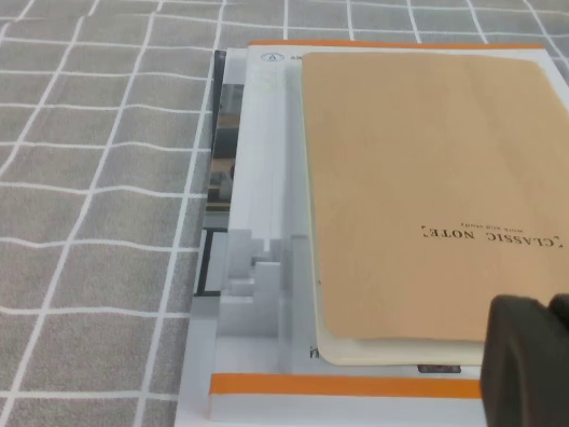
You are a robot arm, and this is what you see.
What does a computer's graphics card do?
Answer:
It processes and produces the images that are shown on the screen.
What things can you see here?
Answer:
I can see a notebook lying on a white book or box with orange edging, all on a grey checked cloth, with part of a dark gripper at the corner.
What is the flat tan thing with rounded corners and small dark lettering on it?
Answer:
It is a notebook with a plain tan cover.
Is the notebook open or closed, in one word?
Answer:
Closed
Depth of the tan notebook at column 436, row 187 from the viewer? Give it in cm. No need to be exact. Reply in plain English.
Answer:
30 centimetres from the camera.
